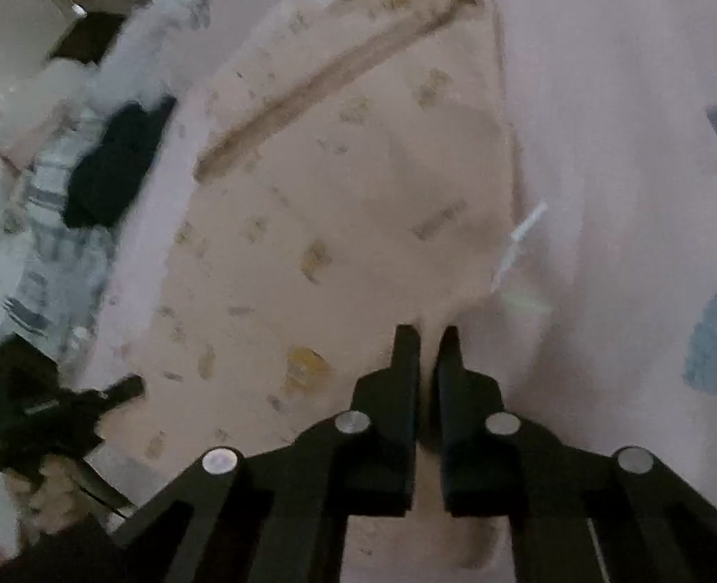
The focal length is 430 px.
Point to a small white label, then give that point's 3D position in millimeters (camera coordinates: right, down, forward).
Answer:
[520, 243], at (54, -15, 137)

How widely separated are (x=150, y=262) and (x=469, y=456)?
486mm

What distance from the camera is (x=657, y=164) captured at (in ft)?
0.354

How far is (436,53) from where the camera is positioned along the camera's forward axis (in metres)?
0.209

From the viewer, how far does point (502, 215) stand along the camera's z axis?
0.145m

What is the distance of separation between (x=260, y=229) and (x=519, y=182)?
0.181 metres

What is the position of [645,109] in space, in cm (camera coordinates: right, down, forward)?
(9.9, -6.2, 11.5)

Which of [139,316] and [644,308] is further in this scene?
[139,316]

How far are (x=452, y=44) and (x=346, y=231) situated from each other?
0.117 meters

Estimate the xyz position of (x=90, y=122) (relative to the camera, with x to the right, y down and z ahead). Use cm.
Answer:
(-77.4, -42.8, 96.7)

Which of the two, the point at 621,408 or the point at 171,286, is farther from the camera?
the point at 171,286

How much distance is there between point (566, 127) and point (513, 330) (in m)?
0.079

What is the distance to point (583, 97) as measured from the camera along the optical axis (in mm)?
136

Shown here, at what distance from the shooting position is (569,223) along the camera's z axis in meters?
0.127

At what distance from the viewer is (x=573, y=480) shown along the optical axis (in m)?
0.062

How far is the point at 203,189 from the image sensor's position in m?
0.401

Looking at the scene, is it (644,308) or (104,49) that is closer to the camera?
(644,308)

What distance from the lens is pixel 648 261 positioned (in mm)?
104
